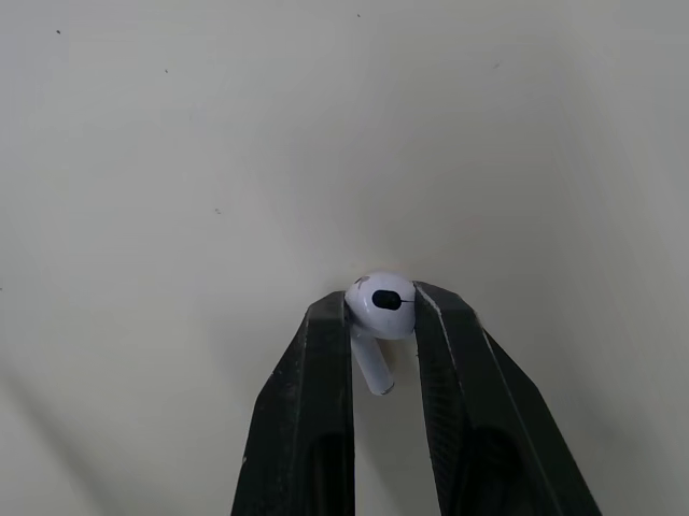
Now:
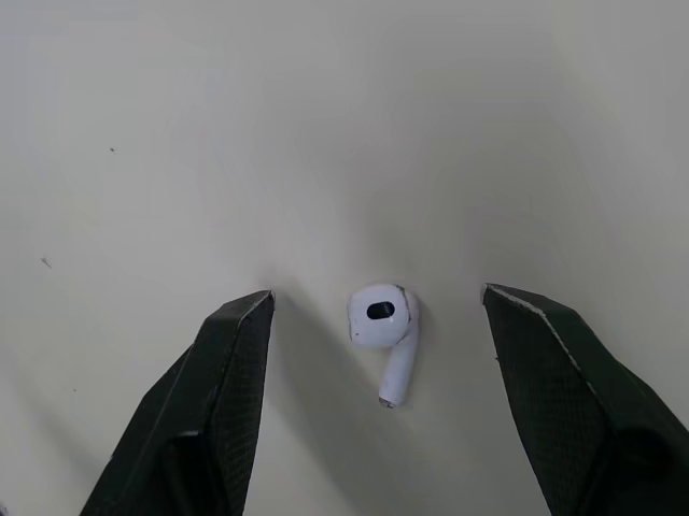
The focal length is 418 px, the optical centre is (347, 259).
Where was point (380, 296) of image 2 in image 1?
moved
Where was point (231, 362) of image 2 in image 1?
on the gripper
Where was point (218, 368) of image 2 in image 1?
on the gripper
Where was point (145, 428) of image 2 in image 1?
on the gripper
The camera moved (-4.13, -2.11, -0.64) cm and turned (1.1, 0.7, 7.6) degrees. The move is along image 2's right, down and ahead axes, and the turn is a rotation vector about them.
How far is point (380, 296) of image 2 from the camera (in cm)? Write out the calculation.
In image 1: it moved, so can't triangulate
Estimated depth ≈ 10.1 cm
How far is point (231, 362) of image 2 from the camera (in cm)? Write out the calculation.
In image 1: it moves with the camera, so can't triangulate
Estimated depth ≈ 6.9 cm
